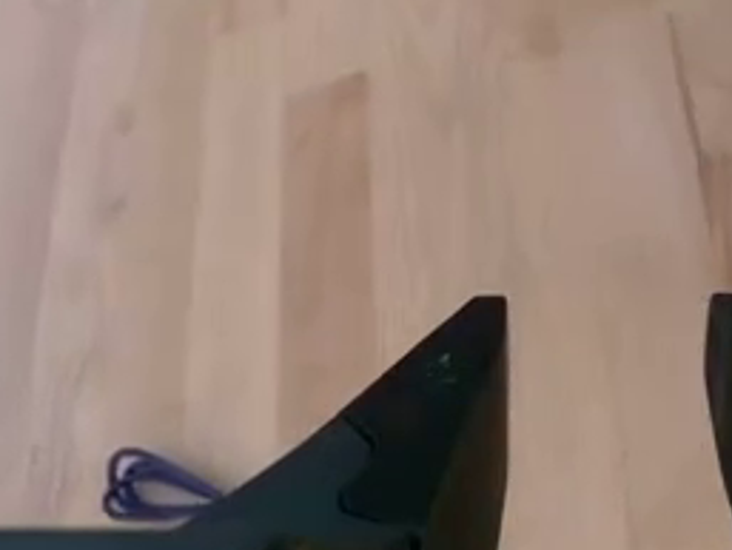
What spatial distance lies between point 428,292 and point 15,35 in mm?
349

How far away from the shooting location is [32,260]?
1.668ft

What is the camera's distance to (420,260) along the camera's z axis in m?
0.386

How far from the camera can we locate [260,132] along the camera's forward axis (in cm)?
45.7

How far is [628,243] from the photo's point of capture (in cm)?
34.1

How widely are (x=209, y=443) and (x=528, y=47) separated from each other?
0.217 m

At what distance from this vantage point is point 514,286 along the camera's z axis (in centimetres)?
36.0

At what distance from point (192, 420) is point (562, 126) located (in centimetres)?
20.2

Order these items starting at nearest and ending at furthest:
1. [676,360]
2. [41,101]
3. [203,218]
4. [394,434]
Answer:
1. [394,434]
2. [676,360]
3. [203,218]
4. [41,101]

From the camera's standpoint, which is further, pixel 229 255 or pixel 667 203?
pixel 229 255

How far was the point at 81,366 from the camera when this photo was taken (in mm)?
465

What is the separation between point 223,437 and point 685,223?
0.691 ft

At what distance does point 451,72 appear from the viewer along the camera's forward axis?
41.0cm

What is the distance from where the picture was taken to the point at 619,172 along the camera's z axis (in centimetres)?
35.1

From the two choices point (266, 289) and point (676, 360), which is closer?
point (676, 360)

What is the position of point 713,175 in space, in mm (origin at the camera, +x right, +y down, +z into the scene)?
(130, -37, 331)

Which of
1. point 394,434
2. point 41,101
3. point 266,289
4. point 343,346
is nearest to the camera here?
point 394,434

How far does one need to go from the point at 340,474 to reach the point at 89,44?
0.526 meters

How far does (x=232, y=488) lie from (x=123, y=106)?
22.4 centimetres

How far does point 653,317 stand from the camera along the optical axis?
0.327 m

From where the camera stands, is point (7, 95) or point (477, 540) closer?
point (477, 540)

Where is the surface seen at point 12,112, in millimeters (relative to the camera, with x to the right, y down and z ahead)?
(-199, -94, 562)

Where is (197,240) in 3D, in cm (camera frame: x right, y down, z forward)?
(-7.7, -1.7, 45.5)
